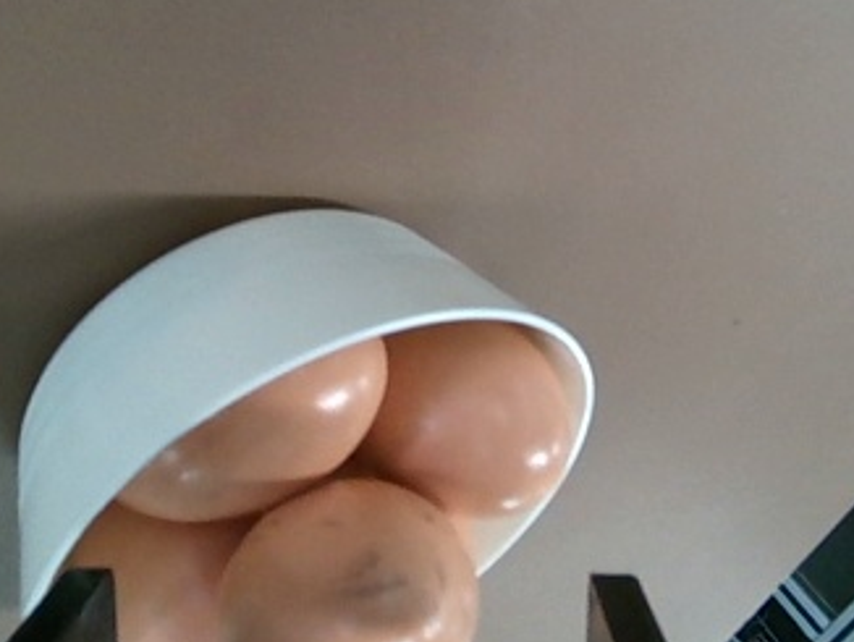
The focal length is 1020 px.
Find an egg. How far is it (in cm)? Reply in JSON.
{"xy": [352, 585], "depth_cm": 16.7}
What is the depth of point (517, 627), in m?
0.418
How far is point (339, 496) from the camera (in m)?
0.179
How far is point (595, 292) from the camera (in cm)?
27.8
